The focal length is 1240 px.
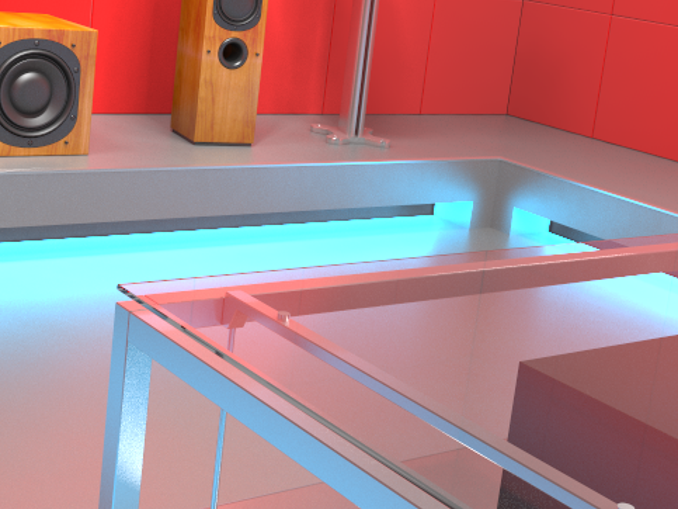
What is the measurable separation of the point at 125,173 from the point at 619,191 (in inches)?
62.3

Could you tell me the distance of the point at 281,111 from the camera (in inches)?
184

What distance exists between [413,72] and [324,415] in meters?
4.32

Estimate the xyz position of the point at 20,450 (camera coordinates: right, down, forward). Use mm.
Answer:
(-572, 350, 2266)

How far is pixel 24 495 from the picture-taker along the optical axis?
6.92ft

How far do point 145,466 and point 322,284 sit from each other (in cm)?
129

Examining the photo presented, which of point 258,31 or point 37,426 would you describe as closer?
point 37,426

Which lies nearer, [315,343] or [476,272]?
[315,343]

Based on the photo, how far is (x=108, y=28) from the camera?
4166 mm

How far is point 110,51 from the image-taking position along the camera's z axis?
4194 millimetres

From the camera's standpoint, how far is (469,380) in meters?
0.88

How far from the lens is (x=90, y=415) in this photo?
2450 mm

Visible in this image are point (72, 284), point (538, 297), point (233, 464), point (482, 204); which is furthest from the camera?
point (482, 204)

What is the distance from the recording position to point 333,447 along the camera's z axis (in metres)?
0.78

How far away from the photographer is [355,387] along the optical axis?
0.85m

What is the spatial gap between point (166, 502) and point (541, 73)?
11.5 feet

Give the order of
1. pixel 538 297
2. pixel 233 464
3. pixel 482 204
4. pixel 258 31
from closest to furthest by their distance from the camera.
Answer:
pixel 538 297
pixel 233 464
pixel 258 31
pixel 482 204

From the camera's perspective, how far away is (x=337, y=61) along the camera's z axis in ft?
15.7

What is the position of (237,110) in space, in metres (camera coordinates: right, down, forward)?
(-0.32, -0.46, 3.93)

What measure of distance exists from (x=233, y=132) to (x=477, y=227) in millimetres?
960

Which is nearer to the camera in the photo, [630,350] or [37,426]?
[630,350]

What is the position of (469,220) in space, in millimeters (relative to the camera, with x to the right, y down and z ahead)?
(454, -121, 4327)

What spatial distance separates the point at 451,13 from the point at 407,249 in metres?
1.48
